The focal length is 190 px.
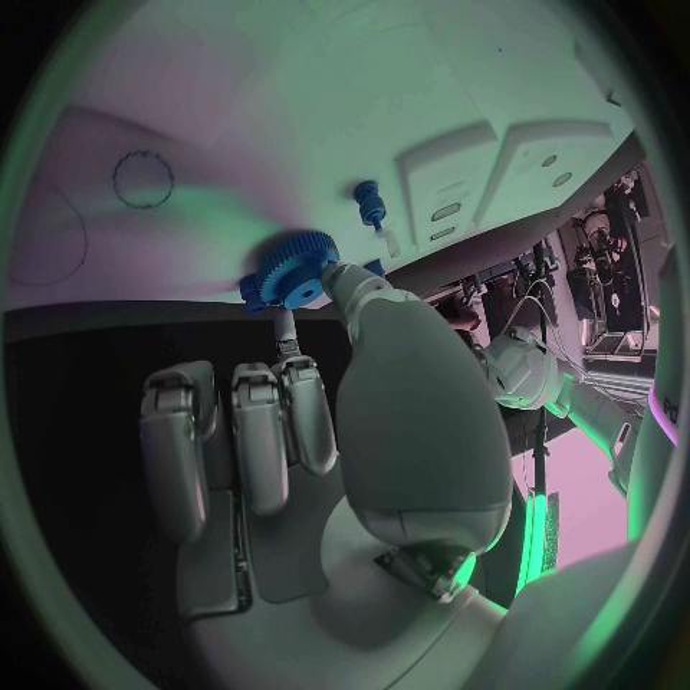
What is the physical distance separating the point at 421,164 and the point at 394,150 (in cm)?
1.5

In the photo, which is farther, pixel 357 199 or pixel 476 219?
pixel 476 219

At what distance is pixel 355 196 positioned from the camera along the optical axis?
94 millimetres

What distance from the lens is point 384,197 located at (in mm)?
104

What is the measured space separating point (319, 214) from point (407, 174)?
52 mm

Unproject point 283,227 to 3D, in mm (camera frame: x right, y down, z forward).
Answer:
(-33, -55, 102)

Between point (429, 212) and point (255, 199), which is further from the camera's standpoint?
point (429, 212)

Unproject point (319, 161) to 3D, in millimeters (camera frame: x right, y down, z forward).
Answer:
(-9, -63, 69)

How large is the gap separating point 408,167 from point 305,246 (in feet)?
0.227

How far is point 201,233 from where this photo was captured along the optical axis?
7.6 centimetres

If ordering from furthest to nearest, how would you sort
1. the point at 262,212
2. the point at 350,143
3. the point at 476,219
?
1. the point at 476,219
2. the point at 262,212
3. the point at 350,143

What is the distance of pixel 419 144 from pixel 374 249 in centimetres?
10.2

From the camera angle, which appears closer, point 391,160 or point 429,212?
point 391,160

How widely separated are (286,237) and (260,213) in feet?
0.095

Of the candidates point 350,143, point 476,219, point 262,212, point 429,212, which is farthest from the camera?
point 476,219

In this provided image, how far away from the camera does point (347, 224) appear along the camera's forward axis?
121 mm

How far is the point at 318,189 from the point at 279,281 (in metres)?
0.058

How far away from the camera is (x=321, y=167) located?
7.2 cm

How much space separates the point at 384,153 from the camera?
0.236 ft

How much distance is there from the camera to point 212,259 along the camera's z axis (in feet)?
0.319

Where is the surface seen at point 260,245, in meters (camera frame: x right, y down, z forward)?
(-0.049, -0.050, 0.107)

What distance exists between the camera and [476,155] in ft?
0.220

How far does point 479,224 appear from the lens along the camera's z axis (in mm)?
149
